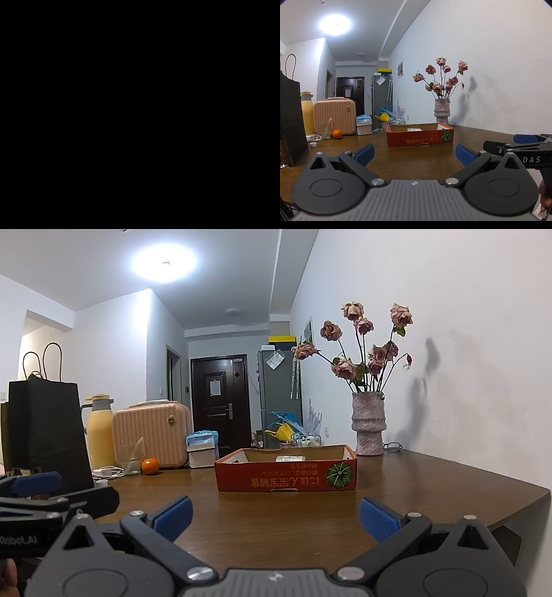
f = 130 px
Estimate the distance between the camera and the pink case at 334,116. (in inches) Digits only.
27.0
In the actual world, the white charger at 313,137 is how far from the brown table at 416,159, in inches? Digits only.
23.8
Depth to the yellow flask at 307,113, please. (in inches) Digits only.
23.5
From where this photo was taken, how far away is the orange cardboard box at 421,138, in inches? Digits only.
22.7
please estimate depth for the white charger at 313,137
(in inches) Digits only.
21.4
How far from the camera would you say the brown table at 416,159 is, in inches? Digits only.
16.6
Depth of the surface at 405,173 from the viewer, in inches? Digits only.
12.8
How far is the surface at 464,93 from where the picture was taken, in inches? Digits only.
41.7
